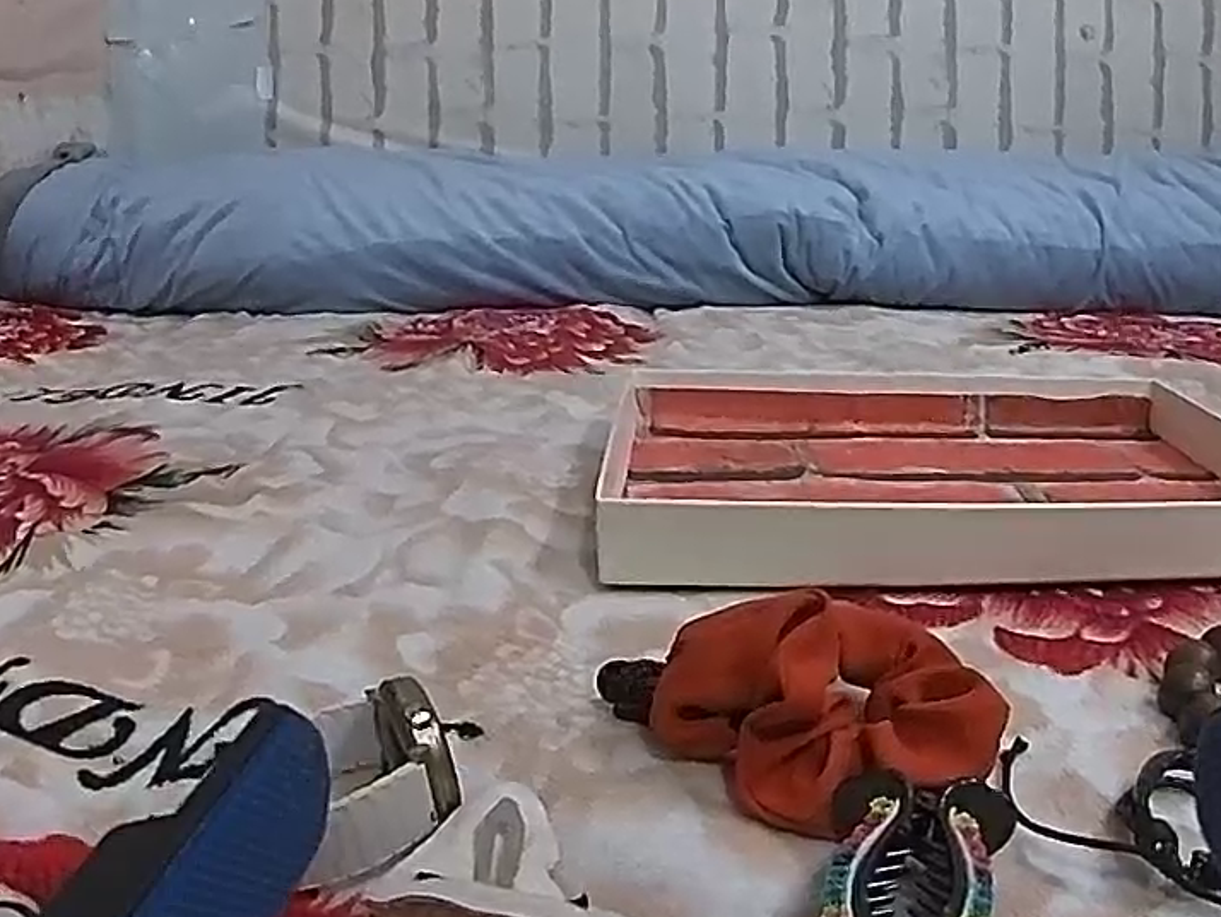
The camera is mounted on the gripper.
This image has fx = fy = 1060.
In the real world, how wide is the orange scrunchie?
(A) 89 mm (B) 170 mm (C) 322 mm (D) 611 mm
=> (A)
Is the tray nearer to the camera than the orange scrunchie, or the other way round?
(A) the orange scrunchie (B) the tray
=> (A)
